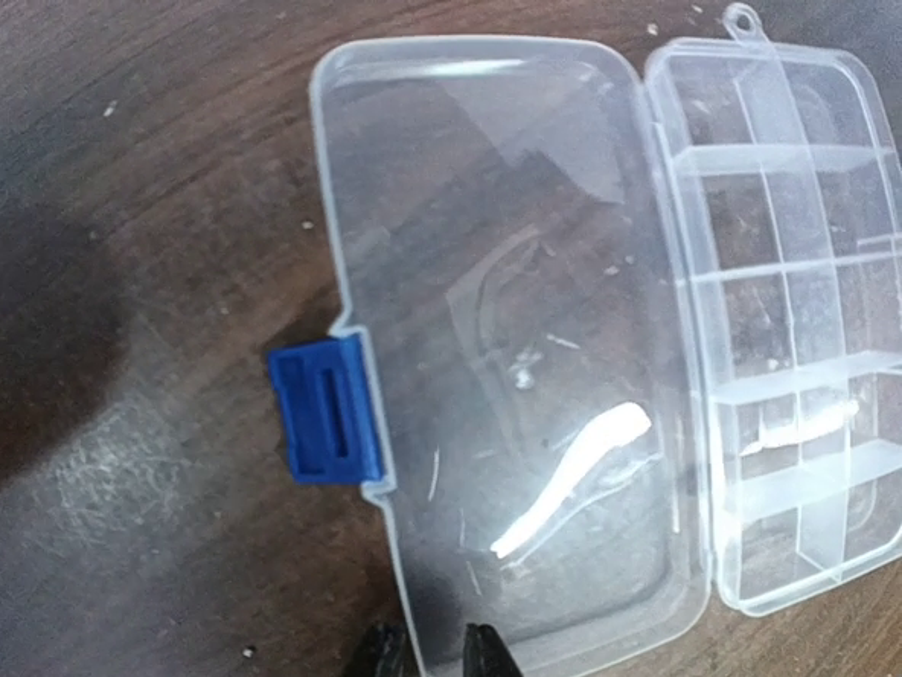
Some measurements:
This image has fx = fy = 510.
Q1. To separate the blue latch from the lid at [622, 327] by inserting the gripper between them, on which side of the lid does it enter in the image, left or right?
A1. left

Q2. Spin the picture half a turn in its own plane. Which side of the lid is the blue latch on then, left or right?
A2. right

